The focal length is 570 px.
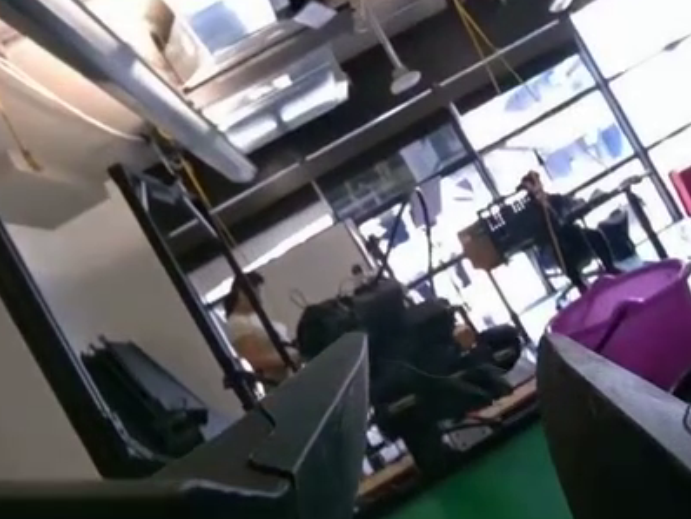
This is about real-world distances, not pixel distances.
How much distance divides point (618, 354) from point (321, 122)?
4.39m

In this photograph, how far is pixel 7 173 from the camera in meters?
3.54

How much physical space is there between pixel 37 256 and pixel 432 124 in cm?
295.9

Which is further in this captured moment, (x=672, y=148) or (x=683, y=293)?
(x=672, y=148)

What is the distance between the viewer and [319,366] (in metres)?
0.09

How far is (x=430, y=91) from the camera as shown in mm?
4575

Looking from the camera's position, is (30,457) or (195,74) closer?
(30,457)

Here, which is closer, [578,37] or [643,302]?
[643,302]

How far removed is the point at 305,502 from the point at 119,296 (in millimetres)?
3885

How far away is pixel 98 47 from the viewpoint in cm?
279.9

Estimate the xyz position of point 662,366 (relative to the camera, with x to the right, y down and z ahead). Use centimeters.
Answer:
(30.5, 10.3, 51.0)

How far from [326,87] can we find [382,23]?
0.70 metres

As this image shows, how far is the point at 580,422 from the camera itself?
0.08m

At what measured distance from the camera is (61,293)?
372.4 centimetres

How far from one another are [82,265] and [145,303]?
1.502 feet

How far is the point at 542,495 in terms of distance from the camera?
0.54m

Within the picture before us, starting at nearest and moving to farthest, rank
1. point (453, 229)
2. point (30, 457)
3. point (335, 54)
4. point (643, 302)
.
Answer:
point (643, 302) < point (30, 457) < point (335, 54) < point (453, 229)

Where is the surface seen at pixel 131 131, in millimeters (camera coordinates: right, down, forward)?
(-1522, -919, 4293)

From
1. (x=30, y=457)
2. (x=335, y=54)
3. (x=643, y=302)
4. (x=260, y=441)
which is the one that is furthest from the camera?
(x=335, y=54)

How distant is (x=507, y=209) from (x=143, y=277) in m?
2.52

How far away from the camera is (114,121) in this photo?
412.8 centimetres

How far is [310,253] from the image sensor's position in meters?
3.84

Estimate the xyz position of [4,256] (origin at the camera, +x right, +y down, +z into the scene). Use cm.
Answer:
(-40.5, -0.2, 72.6)
